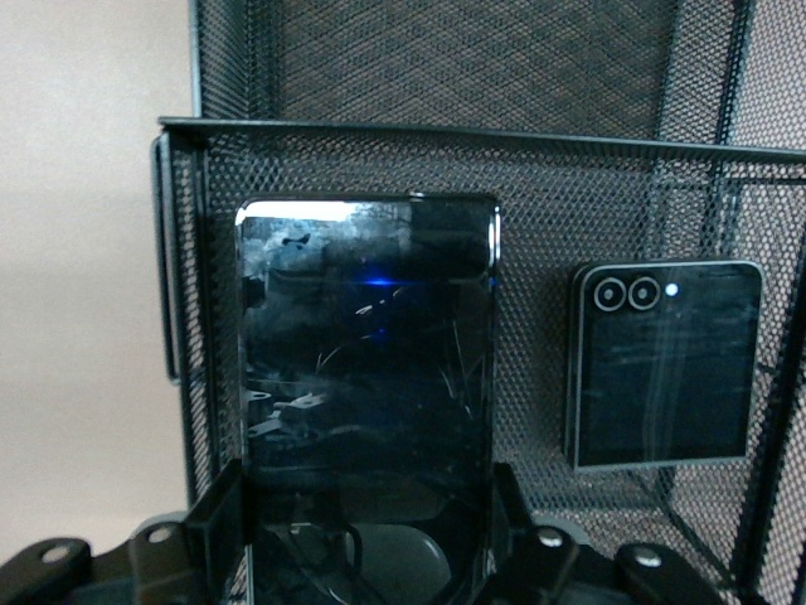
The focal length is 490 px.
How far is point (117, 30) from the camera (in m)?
0.273
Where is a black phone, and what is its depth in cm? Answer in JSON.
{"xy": [365, 416], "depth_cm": 13.8}
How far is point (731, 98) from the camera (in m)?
0.255
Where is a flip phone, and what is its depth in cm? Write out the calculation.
Location: (663, 366)
Opposite edges: (664, 262), (664, 464)
Size in the image = 464 − 262 = 202 px
Physical size ≈ 8.1 cm
Distance = focal length × physical size / size in the image = 490 × 8.1 / 202 = 19.6 cm
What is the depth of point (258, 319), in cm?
13.5
